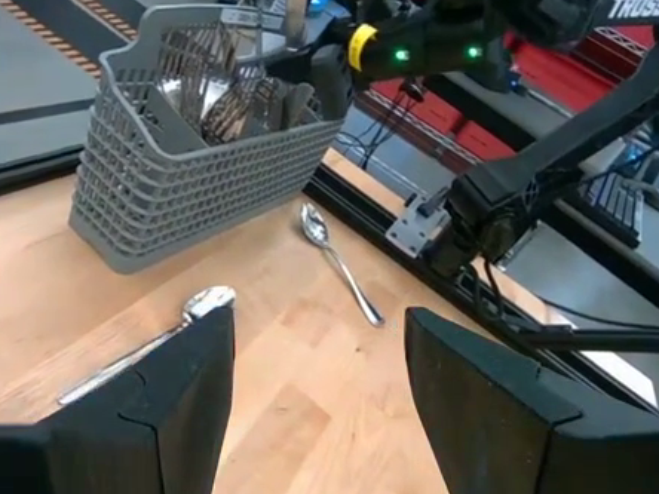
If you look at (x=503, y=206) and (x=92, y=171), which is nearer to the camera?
(x=92, y=171)

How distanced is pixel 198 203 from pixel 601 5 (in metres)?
0.387

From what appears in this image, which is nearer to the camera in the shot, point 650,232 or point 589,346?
point 589,346

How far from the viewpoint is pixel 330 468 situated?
0.380 m

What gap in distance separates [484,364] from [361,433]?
371 millimetres

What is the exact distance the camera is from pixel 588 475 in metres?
0.056

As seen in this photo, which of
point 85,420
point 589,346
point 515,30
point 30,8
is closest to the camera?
point 85,420

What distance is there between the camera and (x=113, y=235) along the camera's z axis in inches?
15.63

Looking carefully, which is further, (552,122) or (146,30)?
(552,122)

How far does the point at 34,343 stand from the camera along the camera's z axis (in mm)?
326

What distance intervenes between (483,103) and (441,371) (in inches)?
43.77

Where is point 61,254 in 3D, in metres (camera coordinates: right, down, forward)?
(-0.233, 0.006, 0.394)

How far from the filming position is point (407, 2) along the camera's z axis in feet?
1.345

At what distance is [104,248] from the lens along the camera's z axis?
0.406 metres

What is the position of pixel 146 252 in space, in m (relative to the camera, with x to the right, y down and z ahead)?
(-0.164, 0.005, 0.415)

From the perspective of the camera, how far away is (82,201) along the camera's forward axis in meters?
0.402

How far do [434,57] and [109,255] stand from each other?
0.327 metres

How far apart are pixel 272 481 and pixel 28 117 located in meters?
2.055

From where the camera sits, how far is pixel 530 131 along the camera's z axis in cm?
106.9

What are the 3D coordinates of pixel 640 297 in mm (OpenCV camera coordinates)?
(610, 100, 1013)

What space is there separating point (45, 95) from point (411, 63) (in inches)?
85.06

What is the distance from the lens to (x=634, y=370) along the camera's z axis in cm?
77.3

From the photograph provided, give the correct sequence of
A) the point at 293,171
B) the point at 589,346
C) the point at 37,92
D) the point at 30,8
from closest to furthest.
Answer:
the point at 293,171
the point at 589,346
the point at 37,92
the point at 30,8
